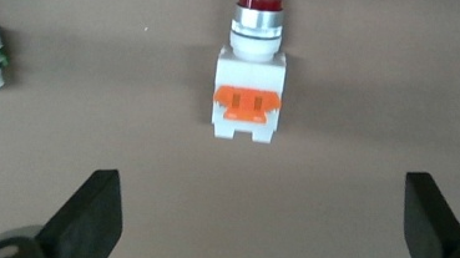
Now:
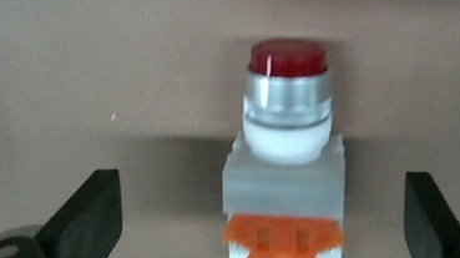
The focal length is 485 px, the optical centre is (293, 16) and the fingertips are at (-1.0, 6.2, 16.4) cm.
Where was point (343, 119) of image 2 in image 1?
[287, 43]
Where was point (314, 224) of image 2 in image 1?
[265, 95]
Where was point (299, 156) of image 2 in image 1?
[260, 56]
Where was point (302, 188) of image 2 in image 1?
[260, 74]
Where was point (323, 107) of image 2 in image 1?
[277, 30]
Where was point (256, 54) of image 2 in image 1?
out of view
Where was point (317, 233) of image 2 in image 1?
[266, 100]
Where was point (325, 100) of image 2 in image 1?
[279, 26]
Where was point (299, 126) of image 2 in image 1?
[263, 38]
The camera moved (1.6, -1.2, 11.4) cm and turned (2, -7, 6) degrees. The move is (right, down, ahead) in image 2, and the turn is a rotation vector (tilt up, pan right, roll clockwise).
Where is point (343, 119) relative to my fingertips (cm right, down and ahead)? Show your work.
Match in image 1: (287, 43)
Lens distortion: small
With the camera's turn undone = (287, 43) rotated by (-2, 7, -6) degrees = (350, 58)
Disparity in y = 58 - 119 = -61 px
Pixels from centre = 58 - 16 = 42 px
Depth = (focal length * move down - pixels from centre * move ahead) / disparity = (485 * (-1.2) - 42 * 11.4) / (-61) = (-582 - 478.8) / (-61) = -1060.8 / (-61) = 17.4 cm
Right of the camera = (x - centre x) * depth / focal length = (343 - 293) * 17.4 / 485 = 1.8 cm
Down from the camera = (y - centre y) * depth / focal length = (119 - 16) * 17.4 / 485 = 3.7 cm
From the fingertips = (right, down, depth) - fingertips = (1.8, 3.7, 17.4) - (-1.0, 6.2, 16.4) = (2.8, -2.5, 1.0) cm
Between the fingers? no
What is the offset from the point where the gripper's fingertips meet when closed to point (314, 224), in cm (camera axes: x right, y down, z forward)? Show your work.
Match in image 1: (265, 95)
Lens distortion: small
With the camera's turn undone = (265, 95) rotated by (-2, 7, -6) degrees = (334, 112)
Disparity in y = 112 - 224 = -112 px
Pixels from centre = 112 - 16 = 96 px
Depth = (focal length * move down - pixels from centre * move ahead) / disparity = (485 * (-1.2) - 96 * 11.4) / (-112) = (-582 - 1094.4) / (-112) = -1676.4 / (-112) = 15.0 cm
Right of the camera = (x - centre x) * depth / focal length = (314 - 293) * 15.0 / 485 = 0.6 cm
Down from the camera = (y - centre y) * depth / focal length = (224 - 16) * 15.0 / 485 = 6.4 cm
From the fingertips = (right, down, depth) - fingertips = (0.6, 6.4, 15.0) - (-1.0, 6.2, 16.4) = (1.6, 0.2, -1.4) cm
Between the fingers? yes
